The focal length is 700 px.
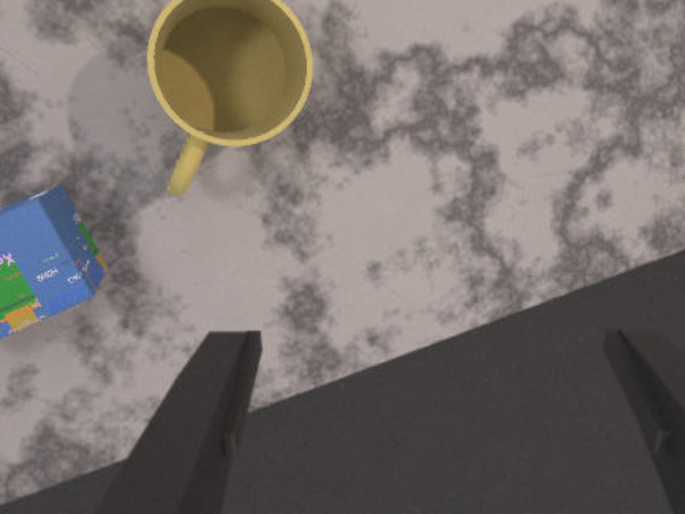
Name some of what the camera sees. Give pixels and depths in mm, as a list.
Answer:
- mug (227, 68): 425 mm

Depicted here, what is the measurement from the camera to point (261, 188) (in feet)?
1.48

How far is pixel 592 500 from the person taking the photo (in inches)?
68.55

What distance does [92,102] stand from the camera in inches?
16.46

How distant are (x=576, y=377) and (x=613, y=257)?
122.6 centimetres

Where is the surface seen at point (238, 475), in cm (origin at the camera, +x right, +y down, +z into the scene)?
(-22.1, 46.5, 152.3)

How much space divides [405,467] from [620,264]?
1.19 meters

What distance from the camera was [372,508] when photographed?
1.61 meters

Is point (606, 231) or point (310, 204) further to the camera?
point (606, 231)

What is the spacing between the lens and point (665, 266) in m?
1.64

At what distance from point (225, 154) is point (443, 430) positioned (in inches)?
50.86

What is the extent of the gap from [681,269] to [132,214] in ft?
5.06

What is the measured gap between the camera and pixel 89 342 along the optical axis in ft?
1.47

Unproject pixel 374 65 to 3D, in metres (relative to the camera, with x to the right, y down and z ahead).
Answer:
(0.021, -0.124, 0.447)

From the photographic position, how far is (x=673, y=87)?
0.49 metres

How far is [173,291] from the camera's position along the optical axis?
17.82 inches
